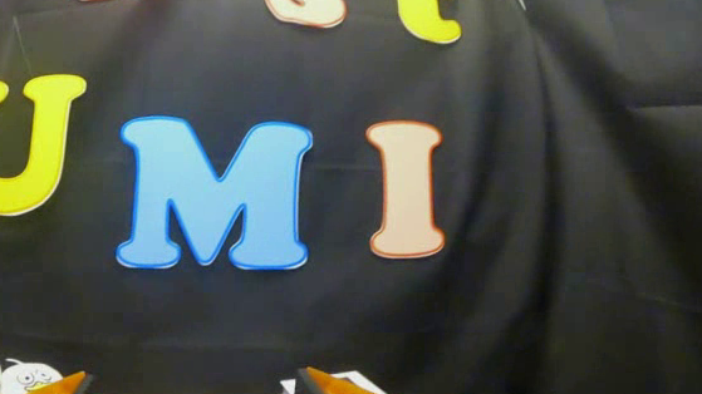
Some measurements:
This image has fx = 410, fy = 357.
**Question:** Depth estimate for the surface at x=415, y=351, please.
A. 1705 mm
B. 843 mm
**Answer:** B.

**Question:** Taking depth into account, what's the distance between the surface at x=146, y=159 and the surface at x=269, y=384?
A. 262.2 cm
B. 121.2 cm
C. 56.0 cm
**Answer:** C.

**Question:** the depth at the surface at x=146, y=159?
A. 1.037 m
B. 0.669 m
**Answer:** B.

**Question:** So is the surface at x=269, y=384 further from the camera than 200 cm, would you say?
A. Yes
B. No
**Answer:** B.

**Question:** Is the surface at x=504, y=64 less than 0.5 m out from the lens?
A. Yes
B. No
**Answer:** B.

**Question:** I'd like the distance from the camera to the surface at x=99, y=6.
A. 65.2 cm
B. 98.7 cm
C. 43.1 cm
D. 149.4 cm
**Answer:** A.

